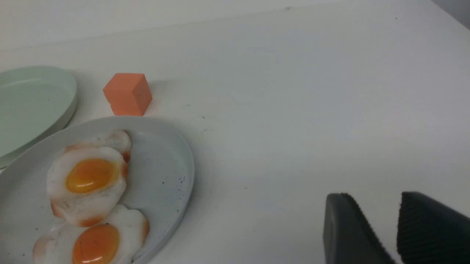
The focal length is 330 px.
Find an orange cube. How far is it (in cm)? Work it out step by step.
Position in the image: (127, 94)
Edges: (104, 93), (151, 95)
Size in the image = sqrt((151 - 104)**2 + (95 - 93)**2) = 47 px
Actual size ~ 5.1 cm
Distance from the camera = focal length * actual size / size in the image = 330 * 5.1 / 47 = 35.8 cm
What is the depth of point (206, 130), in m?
0.357
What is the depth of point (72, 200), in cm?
28.2
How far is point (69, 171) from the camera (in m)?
0.305
